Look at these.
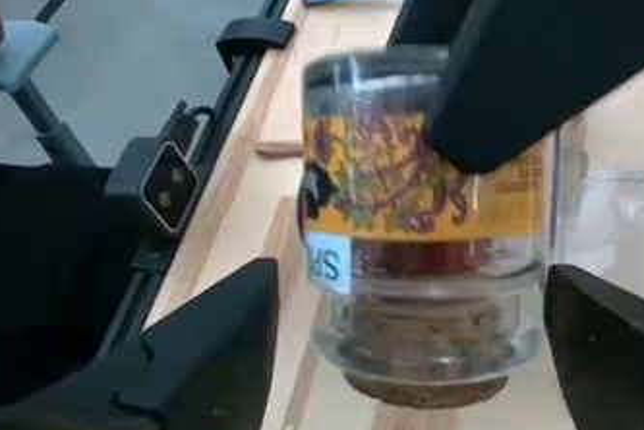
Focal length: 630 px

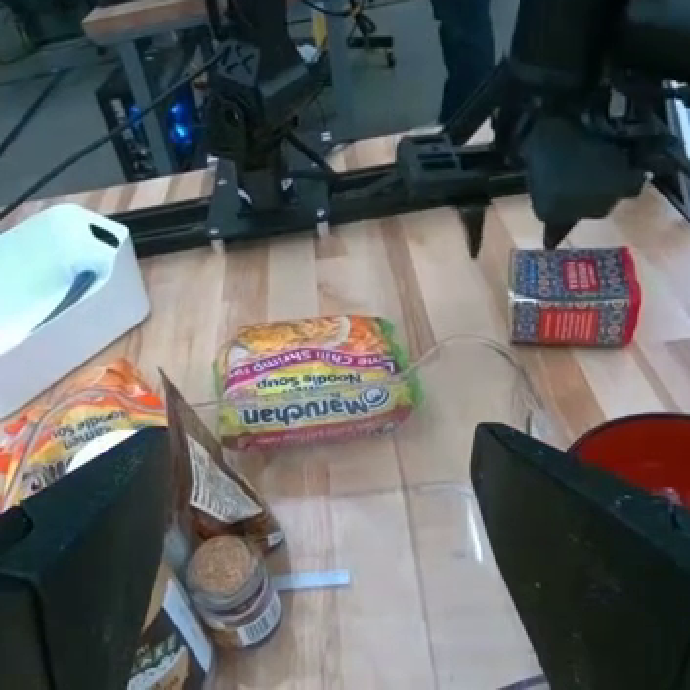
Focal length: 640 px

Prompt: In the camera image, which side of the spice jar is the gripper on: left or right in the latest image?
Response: Right.

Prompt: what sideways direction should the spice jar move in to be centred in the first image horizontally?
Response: Left.

